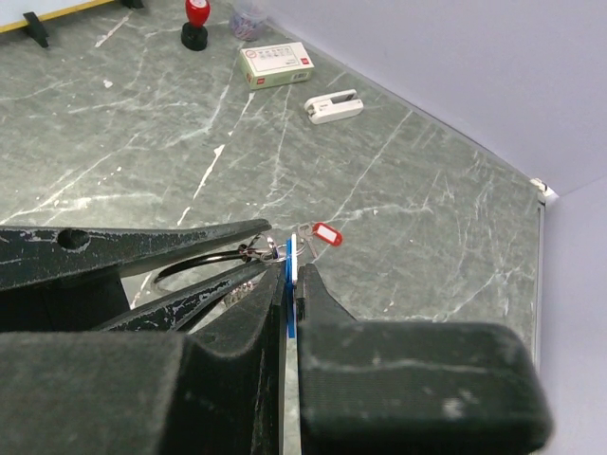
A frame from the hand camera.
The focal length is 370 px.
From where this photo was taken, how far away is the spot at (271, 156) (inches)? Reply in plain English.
Seen from the camera, the spot at (271, 156) lies at a depth of 23 inches.
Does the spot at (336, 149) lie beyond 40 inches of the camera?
no
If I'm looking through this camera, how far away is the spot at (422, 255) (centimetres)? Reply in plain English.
The z-distance from the camera to the spot at (422, 255) is 61 centimetres.
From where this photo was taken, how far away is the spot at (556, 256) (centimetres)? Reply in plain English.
Along the camera's viewing axis, the spot at (556, 256) is 73 centimetres out.
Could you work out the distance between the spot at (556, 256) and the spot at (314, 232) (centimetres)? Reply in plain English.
From the spot at (556, 256) to the spot at (314, 232) it is 52 centimetres.
